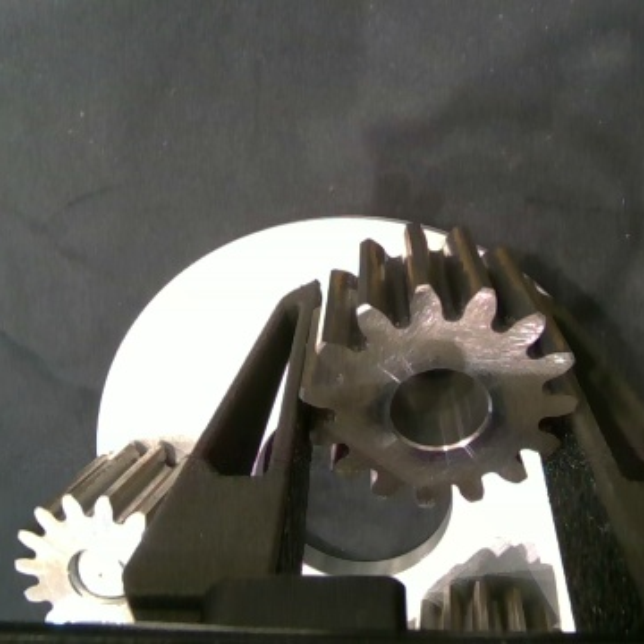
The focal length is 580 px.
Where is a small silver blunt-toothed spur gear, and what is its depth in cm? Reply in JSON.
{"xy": [439, 358], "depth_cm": 8.9}
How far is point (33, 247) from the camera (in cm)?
14.6
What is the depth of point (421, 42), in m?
0.121
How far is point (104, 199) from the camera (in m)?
0.140
